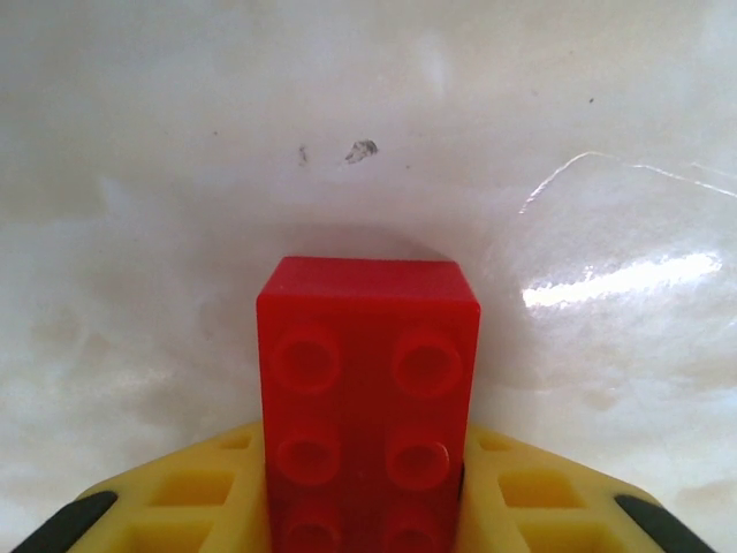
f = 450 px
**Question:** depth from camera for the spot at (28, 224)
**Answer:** About 8.1 cm

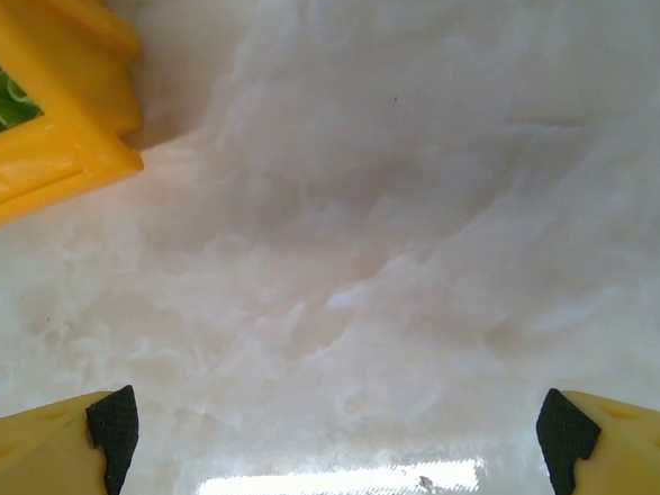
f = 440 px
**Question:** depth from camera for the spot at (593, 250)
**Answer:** About 13.7 cm

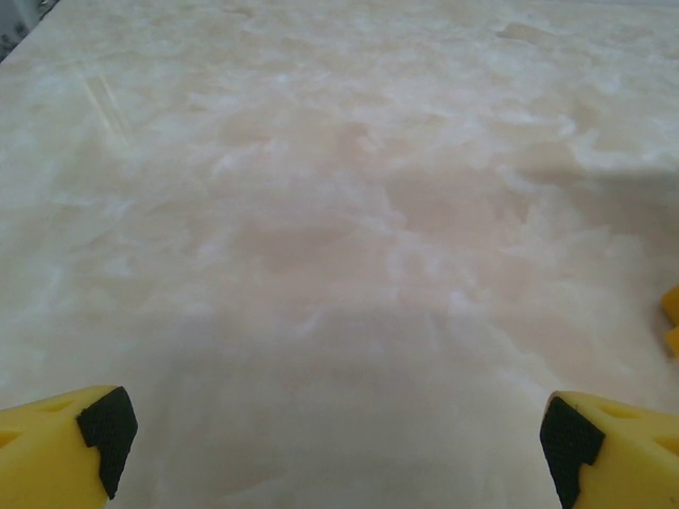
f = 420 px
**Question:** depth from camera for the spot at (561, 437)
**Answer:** About 8.7 cm

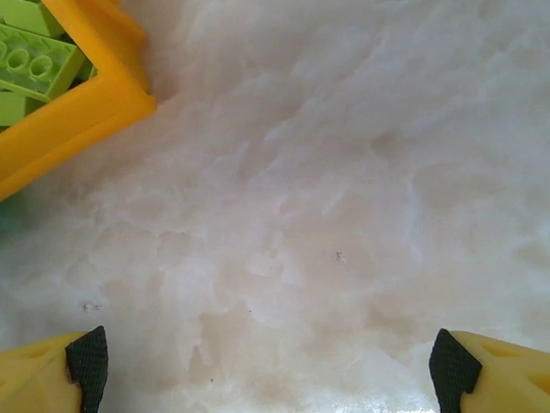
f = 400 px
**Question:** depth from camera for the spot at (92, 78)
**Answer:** About 18.6 cm

